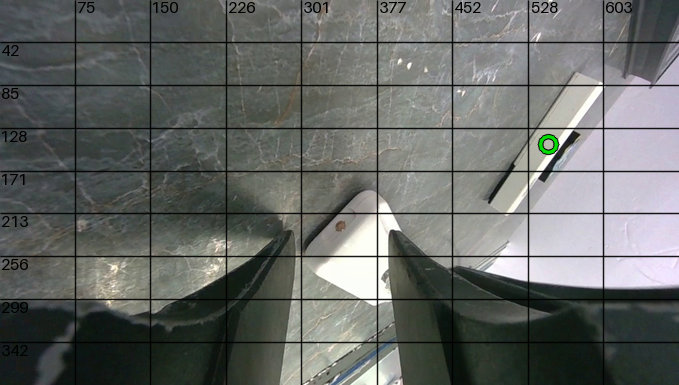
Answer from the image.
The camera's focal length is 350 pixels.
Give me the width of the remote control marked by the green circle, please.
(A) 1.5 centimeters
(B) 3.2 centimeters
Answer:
B
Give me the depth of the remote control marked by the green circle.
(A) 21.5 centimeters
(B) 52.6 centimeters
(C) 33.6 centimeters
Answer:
C
